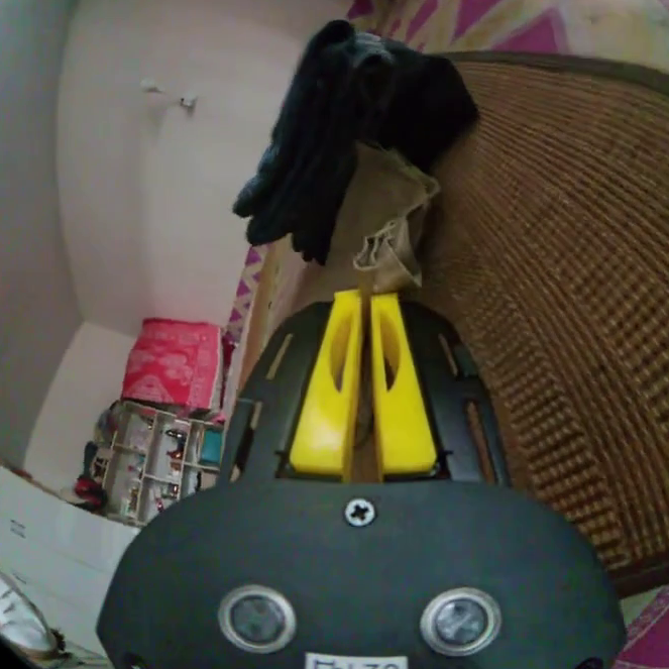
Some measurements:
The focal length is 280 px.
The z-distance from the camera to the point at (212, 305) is 264 cm.
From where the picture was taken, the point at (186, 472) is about 253 cm away.
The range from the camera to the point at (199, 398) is 258 cm.
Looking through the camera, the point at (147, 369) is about 255 cm away.
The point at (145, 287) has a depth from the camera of 246 cm.
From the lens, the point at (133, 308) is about 269 cm away.
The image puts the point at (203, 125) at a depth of 140 cm.
